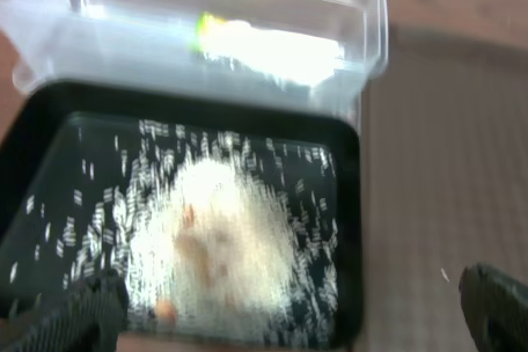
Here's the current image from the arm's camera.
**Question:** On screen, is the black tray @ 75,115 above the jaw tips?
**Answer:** Yes

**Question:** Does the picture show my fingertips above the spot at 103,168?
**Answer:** No

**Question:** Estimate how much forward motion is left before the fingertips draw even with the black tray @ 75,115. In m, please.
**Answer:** 0.242 m

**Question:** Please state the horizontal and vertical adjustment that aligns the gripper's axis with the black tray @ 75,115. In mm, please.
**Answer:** Left 191 mm and down 44 mm

